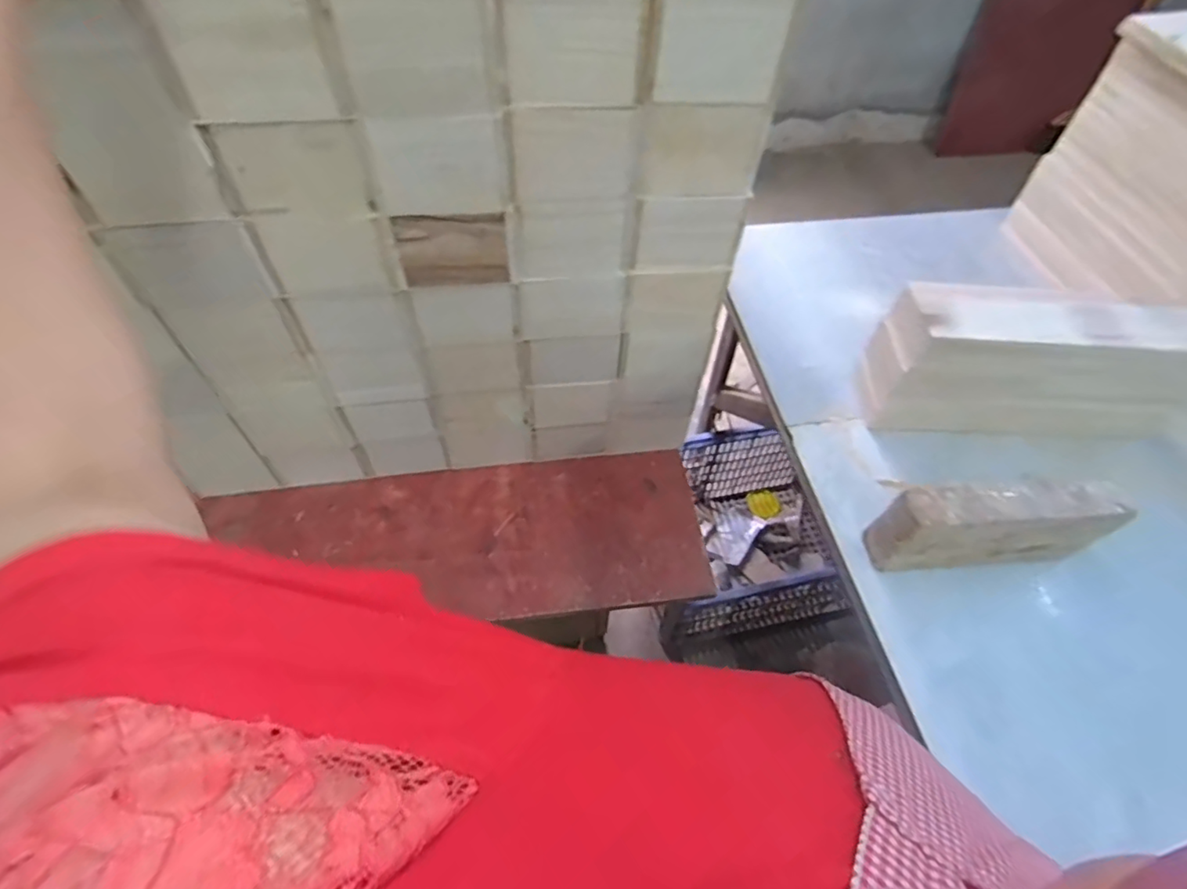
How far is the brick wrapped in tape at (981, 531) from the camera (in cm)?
56.4
